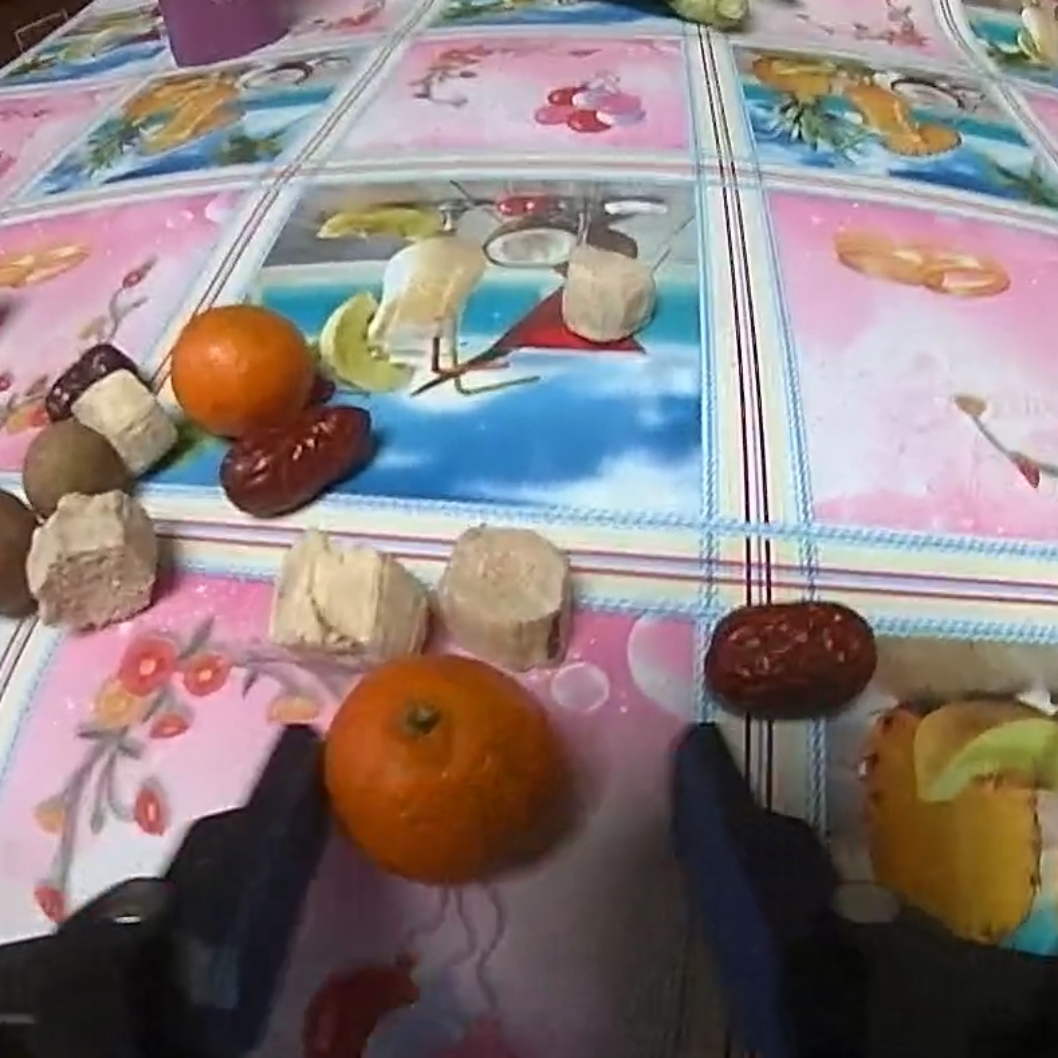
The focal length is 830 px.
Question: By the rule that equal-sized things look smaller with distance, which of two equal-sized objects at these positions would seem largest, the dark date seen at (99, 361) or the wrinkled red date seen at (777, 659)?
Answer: The wrinkled red date.

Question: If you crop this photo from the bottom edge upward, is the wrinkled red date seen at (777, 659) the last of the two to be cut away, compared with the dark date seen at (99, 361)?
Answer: No.

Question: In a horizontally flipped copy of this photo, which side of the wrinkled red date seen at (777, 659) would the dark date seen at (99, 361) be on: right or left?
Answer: Right.

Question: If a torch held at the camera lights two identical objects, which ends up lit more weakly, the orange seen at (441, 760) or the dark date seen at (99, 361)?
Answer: The dark date.

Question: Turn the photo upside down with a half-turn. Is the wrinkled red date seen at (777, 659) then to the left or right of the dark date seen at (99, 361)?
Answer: Left.

